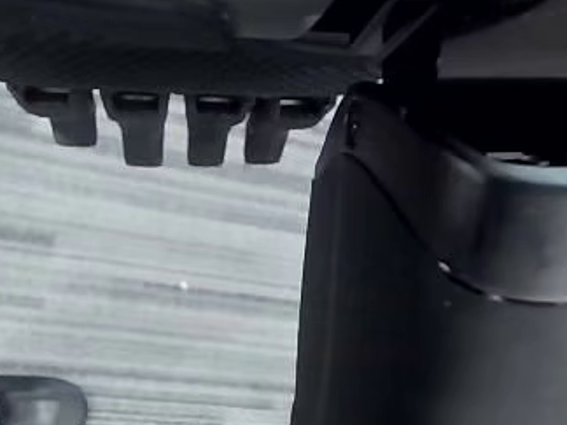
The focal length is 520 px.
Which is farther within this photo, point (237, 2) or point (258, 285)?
point (258, 285)

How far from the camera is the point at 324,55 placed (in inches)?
2.77

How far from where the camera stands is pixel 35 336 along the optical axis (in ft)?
1.694

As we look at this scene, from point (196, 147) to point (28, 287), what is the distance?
464 millimetres

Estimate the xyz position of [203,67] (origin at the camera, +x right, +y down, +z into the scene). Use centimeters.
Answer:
(-1.2, -2.2, 7.8)

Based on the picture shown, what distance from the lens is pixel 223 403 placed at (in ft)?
1.939

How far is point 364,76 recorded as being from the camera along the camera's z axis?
76 mm

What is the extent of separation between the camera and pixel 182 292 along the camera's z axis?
0.593m

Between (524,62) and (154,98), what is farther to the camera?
(154,98)

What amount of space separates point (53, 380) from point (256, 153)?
0.469 m

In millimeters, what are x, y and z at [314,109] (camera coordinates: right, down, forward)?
(6, -22, 116)

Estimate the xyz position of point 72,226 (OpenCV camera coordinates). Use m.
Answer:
(-0.233, 0.015, 0.550)

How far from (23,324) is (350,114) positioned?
1.780ft

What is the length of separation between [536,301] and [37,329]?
560mm

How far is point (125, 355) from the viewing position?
0.554 m

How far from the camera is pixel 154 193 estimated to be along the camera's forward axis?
599 millimetres

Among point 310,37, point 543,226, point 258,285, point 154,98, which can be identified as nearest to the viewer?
point 543,226

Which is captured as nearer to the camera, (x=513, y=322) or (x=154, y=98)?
(x=513, y=322)

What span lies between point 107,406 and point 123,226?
0.199 m

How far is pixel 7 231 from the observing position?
0.520 meters

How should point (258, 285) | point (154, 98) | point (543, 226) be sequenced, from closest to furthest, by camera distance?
point (543, 226)
point (154, 98)
point (258, 285)

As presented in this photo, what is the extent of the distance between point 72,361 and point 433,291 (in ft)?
1.829

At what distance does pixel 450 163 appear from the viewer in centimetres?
4.8
